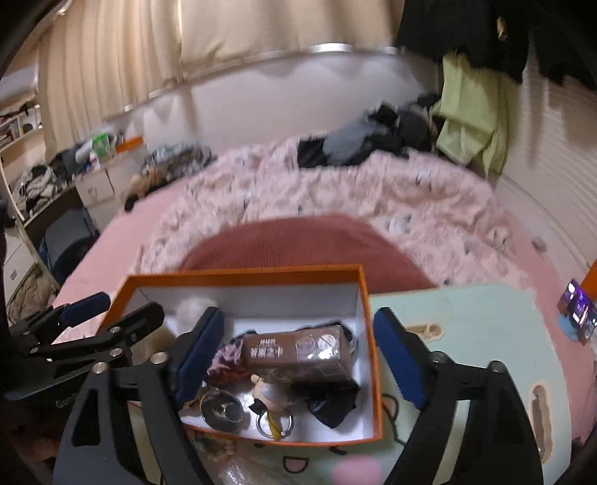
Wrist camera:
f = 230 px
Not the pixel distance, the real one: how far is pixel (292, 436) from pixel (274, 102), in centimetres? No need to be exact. 126 cm
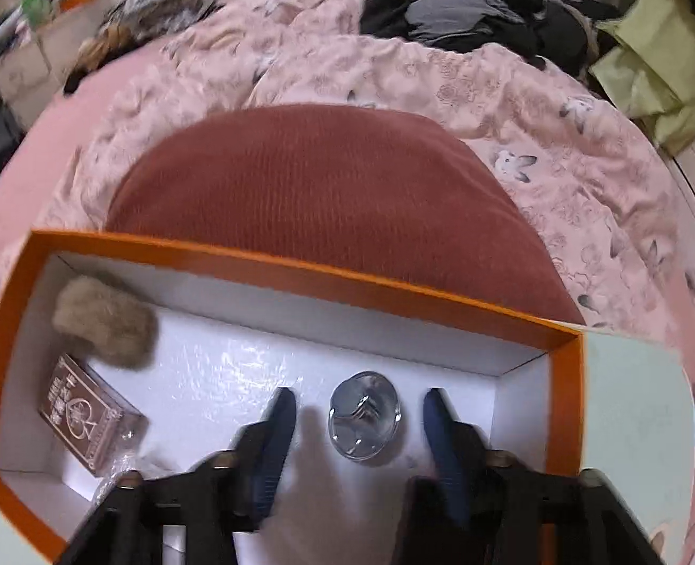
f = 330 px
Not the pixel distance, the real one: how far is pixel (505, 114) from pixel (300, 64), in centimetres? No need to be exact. 30 cm
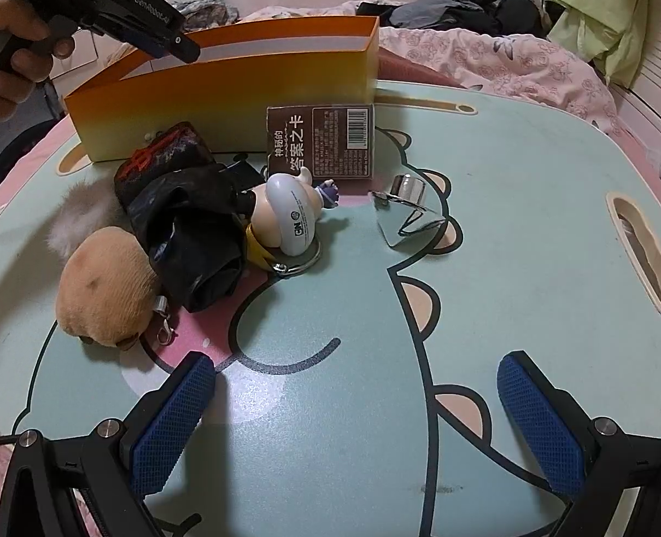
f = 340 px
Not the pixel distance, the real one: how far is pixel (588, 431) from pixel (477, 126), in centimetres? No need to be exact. 23 cm
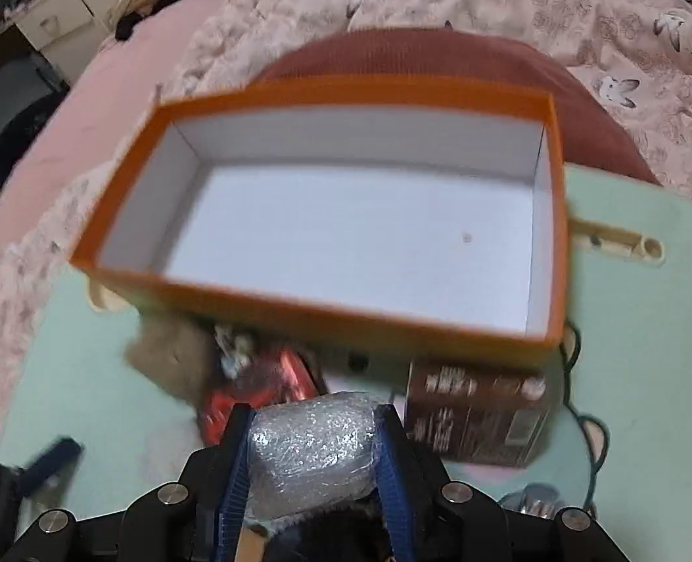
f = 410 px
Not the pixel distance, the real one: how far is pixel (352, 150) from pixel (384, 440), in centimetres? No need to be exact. 18 cm
